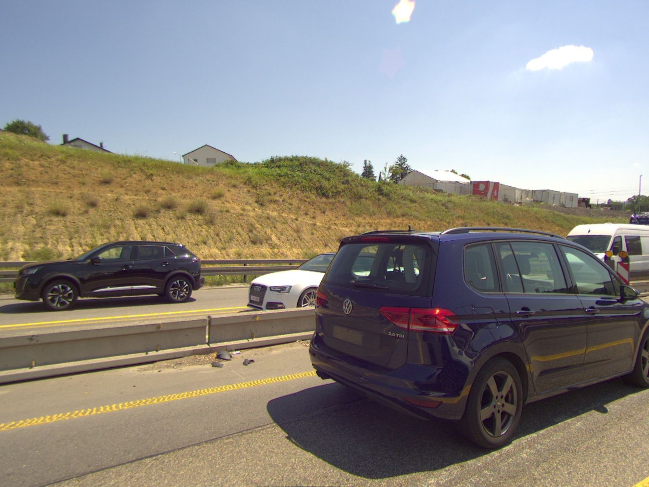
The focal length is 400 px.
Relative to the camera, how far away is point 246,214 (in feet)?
74.5

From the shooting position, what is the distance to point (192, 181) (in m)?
23.6

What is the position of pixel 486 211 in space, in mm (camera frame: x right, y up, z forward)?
(14827, 2824, 37357)

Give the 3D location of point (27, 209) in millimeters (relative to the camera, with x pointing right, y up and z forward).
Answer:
(-12520, 1370, 16287)

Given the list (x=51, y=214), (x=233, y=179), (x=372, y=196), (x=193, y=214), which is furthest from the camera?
(x=372, y=196)

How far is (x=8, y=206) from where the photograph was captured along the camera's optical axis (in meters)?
15.9

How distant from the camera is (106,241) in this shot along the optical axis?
16553mm

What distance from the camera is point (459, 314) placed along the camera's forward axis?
287 cm

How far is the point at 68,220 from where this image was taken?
1666 centimetres

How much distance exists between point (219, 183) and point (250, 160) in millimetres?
9166

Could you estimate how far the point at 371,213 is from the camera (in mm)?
29107

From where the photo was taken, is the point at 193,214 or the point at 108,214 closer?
the point at 108,214

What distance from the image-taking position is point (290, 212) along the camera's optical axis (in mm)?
24913

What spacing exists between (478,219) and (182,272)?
2996 centimetres

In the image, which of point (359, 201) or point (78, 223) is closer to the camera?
point (78, 223)

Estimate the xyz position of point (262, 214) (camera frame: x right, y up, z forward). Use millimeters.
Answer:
(-3676, 1665, 23338)

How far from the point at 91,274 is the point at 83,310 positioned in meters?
1.04

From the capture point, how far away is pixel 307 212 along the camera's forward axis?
2586 centimetres

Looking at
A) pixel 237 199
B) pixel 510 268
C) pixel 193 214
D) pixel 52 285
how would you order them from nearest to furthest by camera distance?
pixel 510 268, pixel 52 285, pixel 193 214, pixel 237 199

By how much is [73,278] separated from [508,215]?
122 ft

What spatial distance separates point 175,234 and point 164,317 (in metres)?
11.6

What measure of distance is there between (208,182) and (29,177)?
9078 millimetres

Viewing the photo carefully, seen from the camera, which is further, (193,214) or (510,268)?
(193,214)
